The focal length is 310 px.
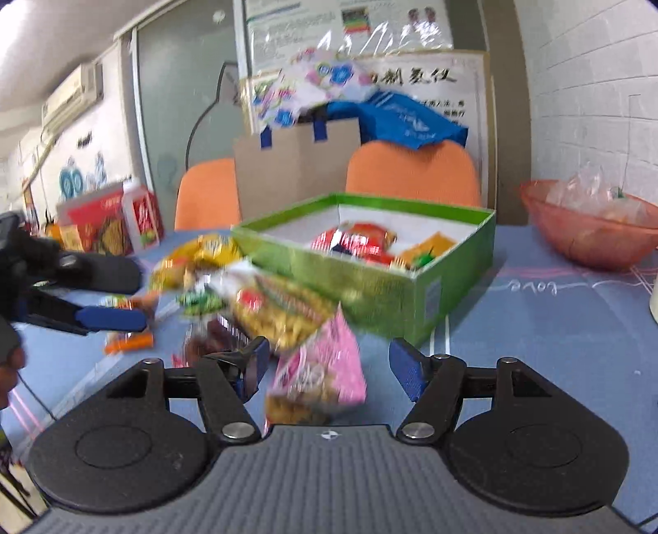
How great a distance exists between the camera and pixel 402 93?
898mm

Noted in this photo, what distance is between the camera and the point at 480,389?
8.1cm

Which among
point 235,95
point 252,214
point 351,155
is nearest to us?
point 351,155

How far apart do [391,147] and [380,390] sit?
2.176 ft

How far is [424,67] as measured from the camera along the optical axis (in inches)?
32.60

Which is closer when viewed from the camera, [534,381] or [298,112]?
[534,381]

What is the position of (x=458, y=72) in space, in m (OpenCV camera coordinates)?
(0.416, -0.651, 0.798)

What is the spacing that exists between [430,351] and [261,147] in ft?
2.749

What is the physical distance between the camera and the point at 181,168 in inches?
50.96

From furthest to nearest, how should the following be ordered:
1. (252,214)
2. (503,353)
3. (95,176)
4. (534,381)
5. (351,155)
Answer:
(95,176), (252,214), (351,155), (503,353), (534,381)

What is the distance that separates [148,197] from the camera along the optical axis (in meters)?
0.552

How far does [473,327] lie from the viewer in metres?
0.245

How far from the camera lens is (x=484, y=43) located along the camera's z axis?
0.720m

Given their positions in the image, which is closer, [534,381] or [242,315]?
[534,381]

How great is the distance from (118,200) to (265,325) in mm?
537

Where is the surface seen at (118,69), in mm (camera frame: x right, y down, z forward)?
(-1200, -1117, 1119)

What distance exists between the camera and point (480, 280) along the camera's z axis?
0.315m

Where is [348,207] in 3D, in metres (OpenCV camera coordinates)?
(0.025, -0.099, 0.489)

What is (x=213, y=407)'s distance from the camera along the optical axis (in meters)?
0.063

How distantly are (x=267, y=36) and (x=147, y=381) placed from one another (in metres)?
1.256

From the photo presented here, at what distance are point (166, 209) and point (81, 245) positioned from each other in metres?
1.093

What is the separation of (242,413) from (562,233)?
1.229ft

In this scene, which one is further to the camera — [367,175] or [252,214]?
[252,214]
